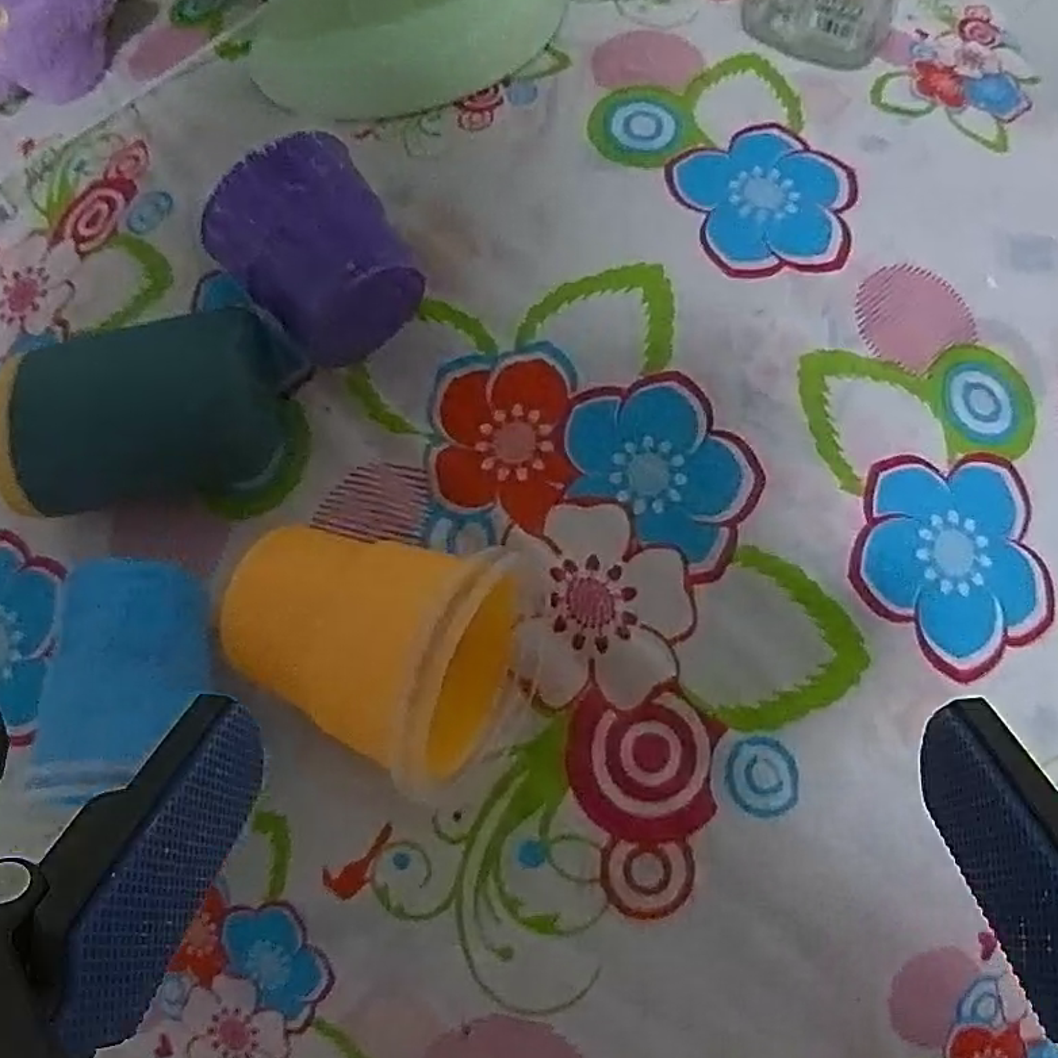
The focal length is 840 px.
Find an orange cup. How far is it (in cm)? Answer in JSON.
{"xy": [390, 643], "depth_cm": 20.3}
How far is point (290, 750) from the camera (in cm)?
25.6
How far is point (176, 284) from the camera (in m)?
0.338
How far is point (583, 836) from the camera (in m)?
0.244
